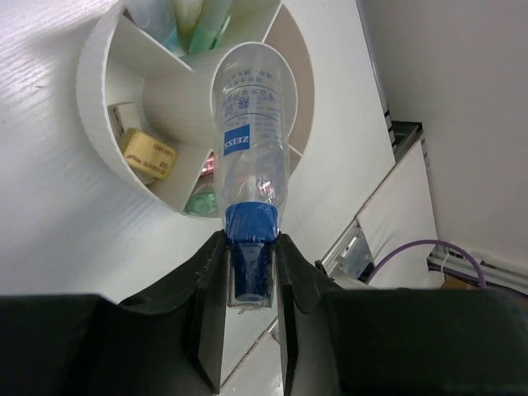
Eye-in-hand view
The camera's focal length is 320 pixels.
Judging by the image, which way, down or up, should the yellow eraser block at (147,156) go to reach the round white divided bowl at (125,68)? up
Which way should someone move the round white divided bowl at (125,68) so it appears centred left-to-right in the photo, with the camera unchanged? right
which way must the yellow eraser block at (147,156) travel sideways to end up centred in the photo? right
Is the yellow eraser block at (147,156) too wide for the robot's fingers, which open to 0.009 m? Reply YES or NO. YES
